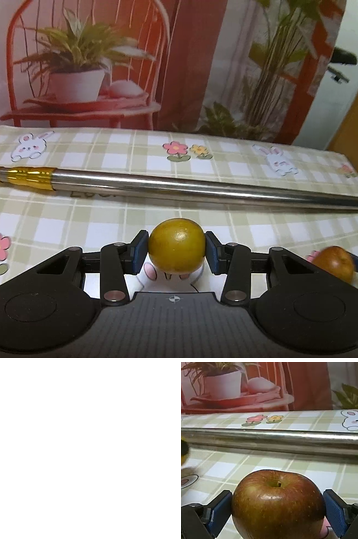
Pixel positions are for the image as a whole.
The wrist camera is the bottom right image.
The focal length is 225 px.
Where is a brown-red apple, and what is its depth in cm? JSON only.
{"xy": [277, 508], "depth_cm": 11.4}
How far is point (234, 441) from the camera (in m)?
0.32
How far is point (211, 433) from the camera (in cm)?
34.0
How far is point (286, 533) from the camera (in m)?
0.11
